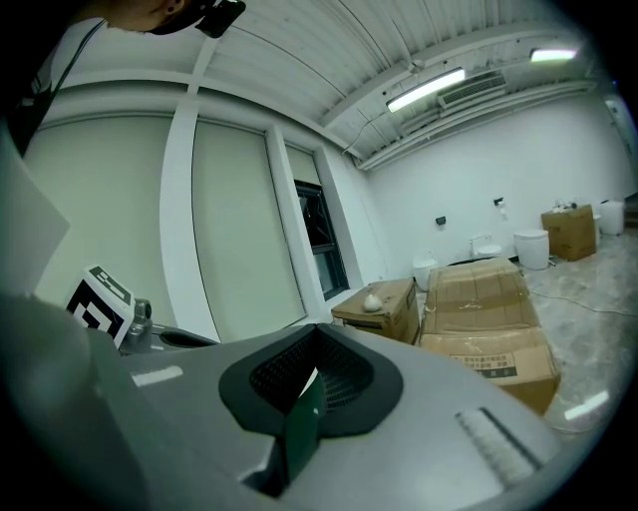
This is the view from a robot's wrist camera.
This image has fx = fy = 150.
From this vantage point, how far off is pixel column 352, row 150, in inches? 89.6 in
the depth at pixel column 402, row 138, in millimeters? 1983 mm
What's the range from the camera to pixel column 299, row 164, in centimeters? 176.1 cm
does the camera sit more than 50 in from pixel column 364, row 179 Yes
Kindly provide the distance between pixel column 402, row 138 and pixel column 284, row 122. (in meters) 1.922 m
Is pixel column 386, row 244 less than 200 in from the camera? Yes
